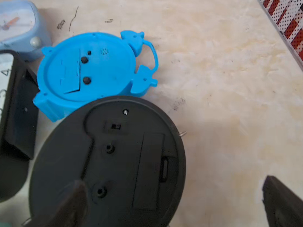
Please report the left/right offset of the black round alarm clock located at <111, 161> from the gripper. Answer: Left: 1.9 inches
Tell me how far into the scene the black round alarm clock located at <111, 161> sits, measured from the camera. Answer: Around 5.8 inches
